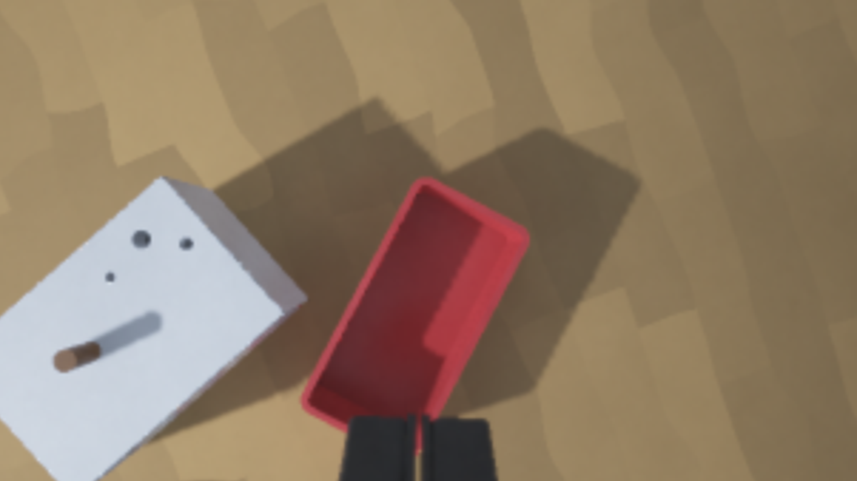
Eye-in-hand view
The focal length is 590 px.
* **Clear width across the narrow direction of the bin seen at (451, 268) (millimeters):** 50
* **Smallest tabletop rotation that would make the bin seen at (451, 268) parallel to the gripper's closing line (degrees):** 63
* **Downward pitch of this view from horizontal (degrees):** 87
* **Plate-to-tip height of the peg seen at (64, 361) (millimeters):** 18
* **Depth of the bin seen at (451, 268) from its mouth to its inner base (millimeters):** 36
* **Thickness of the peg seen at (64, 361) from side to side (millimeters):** 9
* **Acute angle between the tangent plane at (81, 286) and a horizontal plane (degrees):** 0
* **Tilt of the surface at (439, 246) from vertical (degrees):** 90
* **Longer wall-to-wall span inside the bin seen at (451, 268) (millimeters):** 108
